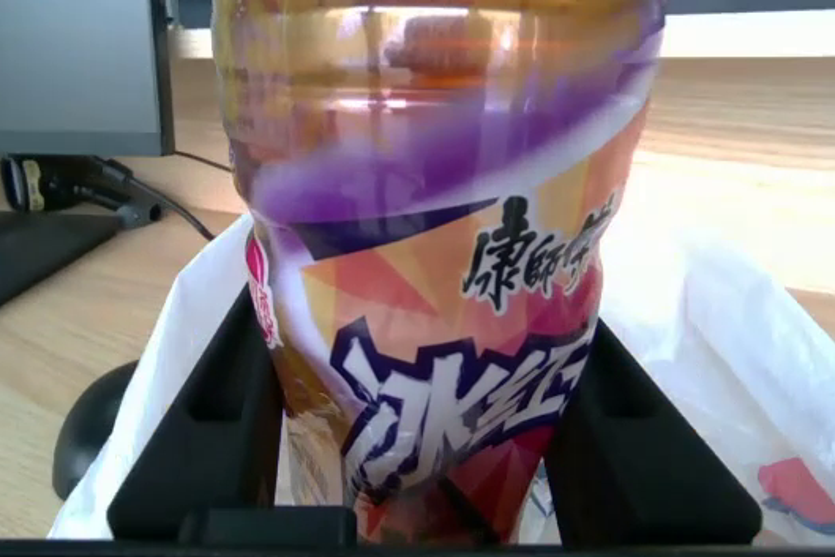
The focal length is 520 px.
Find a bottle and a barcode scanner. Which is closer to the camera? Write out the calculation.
Bottle: pixel (436, 117), depth ≈ 5.3 cm
Barcode scanner: pixel (49, 182), depth ≈ 54.7 cm
Comparison: 5.3 < 54.7
Closer: bottle
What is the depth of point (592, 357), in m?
0.092
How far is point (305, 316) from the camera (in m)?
0.070
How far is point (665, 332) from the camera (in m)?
0.232
